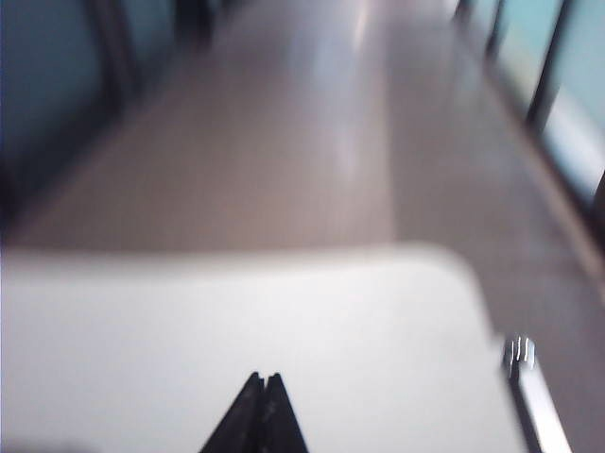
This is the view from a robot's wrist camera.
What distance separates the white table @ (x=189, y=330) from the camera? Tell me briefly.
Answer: The distance between the lens and the white table @ (x=189, y=330) is 36.6 cm.
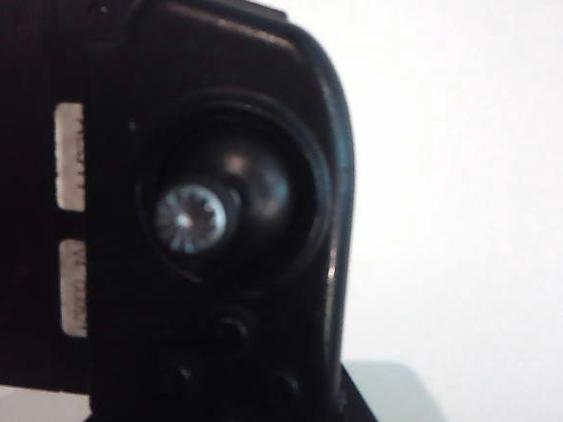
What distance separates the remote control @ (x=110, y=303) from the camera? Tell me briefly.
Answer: The distance between the lens and the remote control @ (x=110, y=303) is 7.8 cm.
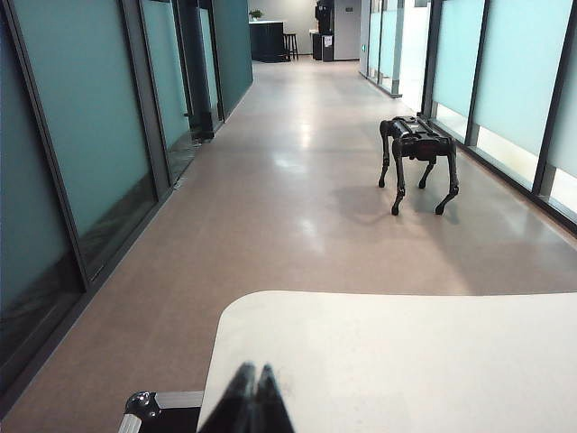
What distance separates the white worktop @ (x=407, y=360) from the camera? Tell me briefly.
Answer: The distance between the lens and the white worktop @ (x=407, y=360) is 32.6 cm.
